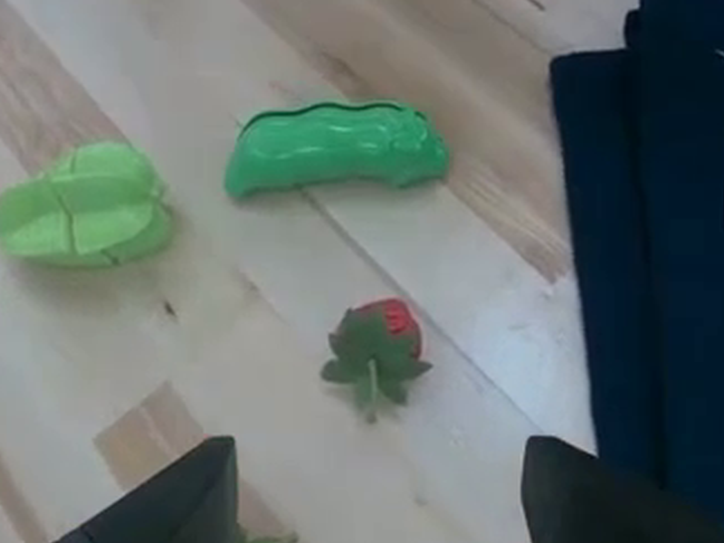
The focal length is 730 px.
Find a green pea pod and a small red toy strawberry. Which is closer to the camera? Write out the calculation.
Green pea pod: at (318, 144), depth ≈ 29.3 cm
Small red toy strawberry: at (378, 343), depth ≈ 25.6 cm
Depths: 25.6 < 29.3
Closer to the camera: small red toy strawberry
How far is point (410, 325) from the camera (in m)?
0.258
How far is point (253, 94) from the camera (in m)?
0.338
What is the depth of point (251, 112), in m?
0.334
